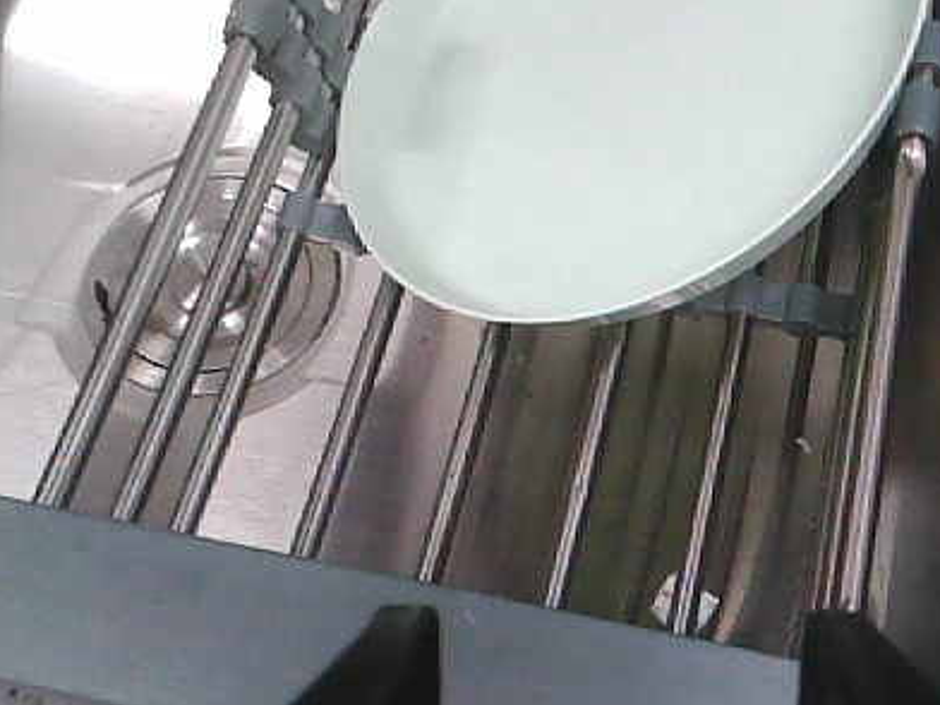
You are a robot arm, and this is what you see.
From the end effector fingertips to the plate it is 0.279 m.
